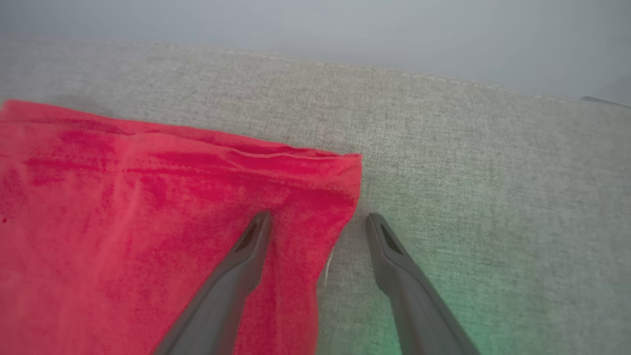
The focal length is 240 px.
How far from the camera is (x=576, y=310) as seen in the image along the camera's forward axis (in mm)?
97

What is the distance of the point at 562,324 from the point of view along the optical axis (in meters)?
0.097

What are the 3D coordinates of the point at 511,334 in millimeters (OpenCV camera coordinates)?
(81, 64, 97)

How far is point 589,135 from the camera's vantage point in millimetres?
127

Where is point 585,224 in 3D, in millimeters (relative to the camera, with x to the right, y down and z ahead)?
(128, 22, 110)

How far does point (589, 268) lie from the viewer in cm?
10.3

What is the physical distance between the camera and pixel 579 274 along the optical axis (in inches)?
4.02

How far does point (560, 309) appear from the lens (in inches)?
3.90

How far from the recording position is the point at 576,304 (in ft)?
0.322

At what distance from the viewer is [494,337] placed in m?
0.097

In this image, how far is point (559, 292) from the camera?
0.101 meters
